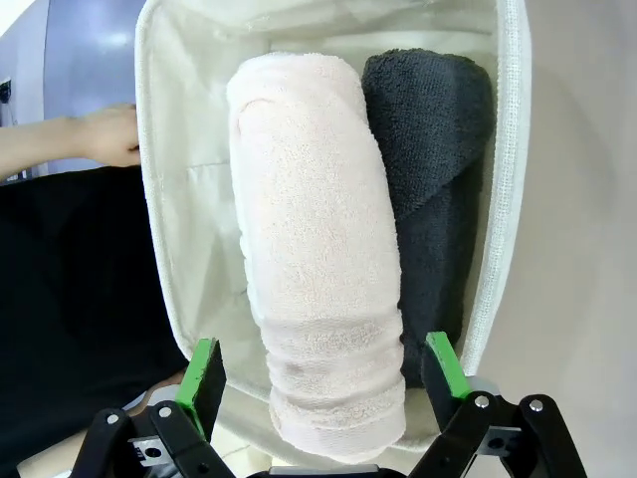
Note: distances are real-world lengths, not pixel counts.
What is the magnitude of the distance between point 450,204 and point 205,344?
0.448ft

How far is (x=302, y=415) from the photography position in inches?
6.55

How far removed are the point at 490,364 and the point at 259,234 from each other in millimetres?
235

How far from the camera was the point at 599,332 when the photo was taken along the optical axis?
22.0cm

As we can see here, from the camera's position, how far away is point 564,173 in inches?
8.16

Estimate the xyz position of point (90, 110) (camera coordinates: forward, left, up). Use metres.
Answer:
(1.647, 1.271, 0.754)

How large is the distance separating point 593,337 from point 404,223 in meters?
0.20

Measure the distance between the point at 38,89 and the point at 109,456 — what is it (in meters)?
2.85

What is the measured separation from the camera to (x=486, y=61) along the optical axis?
0.655 ft

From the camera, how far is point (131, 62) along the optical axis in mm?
1392

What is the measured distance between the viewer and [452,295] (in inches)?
7.77

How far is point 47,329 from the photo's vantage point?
0.33 m

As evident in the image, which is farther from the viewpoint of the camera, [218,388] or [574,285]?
[574,285]

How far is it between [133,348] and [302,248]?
0.38 meters

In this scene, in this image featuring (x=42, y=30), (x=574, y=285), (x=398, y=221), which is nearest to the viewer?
(x=398, y=221)

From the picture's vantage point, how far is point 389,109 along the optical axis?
0.18 m

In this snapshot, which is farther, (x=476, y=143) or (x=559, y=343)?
(x=559, y=343)

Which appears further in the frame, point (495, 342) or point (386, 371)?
point (495, 342)

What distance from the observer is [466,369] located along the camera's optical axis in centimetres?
16.0

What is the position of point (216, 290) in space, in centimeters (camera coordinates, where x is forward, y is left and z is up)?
(31.1, 8.9, -4.0)

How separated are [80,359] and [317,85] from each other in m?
0.41

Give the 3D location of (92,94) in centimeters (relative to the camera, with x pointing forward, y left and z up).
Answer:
(160.1, 124.1, 83.1)

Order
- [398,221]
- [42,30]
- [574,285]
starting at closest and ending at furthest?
[398,221]
[574,285]
[42,30]
